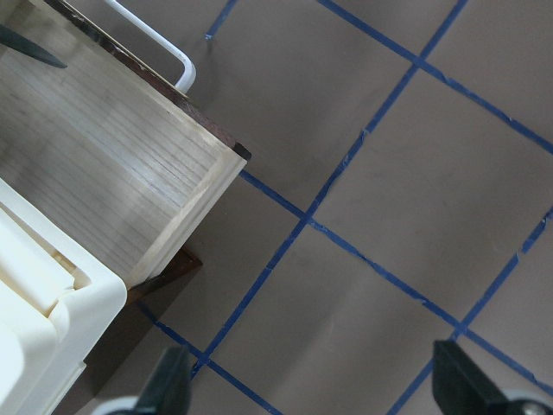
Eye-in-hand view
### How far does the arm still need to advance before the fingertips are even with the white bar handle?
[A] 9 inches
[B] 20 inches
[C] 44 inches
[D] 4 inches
[A] 9 inches

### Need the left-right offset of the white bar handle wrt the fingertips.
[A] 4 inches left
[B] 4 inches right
[A] 4 inches left

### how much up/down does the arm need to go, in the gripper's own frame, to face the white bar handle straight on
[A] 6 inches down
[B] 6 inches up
[B] 6 inches up

